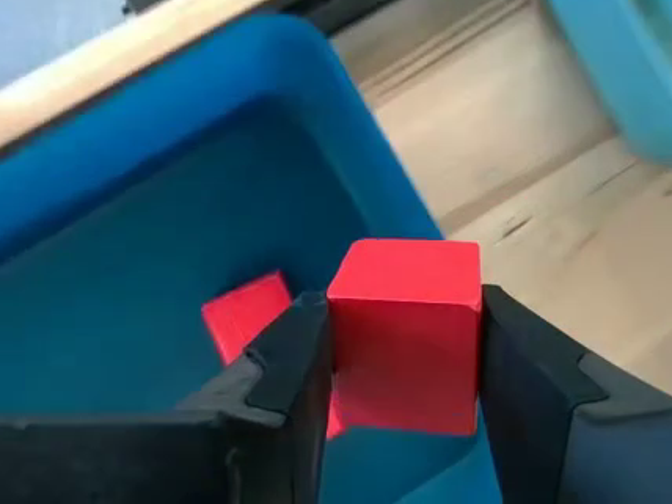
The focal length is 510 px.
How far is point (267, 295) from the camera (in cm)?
17.6
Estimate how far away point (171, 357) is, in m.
0.201
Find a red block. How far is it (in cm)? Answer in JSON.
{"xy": [405, 286], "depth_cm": 9.4}
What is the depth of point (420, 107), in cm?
21.1
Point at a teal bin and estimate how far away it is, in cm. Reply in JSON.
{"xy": [217, 176], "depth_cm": 20.3}
